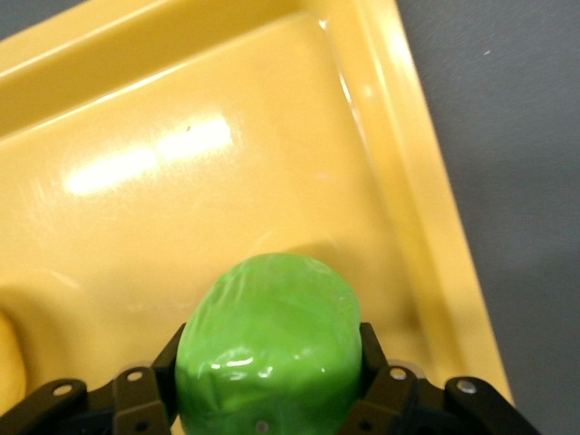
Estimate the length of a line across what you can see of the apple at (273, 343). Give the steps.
Real size ≈ 6.2 cm
Opposite edges: (178, 343), (362, 343)
Apparent size = 362 - 178 = 184 px
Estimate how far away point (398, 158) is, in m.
0.142
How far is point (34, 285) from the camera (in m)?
0.193
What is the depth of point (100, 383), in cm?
19.9
